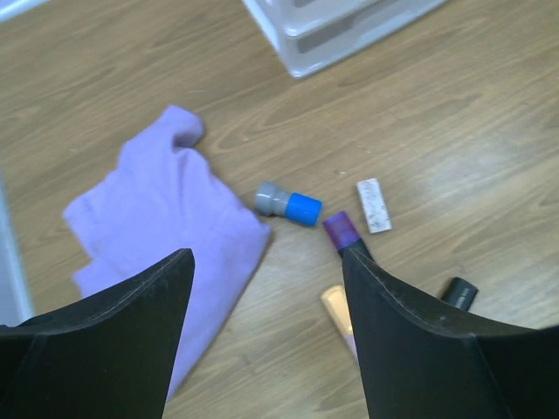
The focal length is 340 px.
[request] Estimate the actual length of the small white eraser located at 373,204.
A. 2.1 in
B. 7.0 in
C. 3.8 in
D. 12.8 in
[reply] A
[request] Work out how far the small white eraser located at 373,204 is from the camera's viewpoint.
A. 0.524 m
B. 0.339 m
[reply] B
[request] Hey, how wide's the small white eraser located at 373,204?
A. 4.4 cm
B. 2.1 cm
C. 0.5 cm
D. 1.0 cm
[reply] B
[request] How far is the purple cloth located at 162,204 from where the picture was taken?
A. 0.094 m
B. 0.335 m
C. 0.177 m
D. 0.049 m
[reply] B
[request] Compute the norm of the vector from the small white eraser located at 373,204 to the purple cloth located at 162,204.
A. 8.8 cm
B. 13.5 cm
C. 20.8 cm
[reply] C
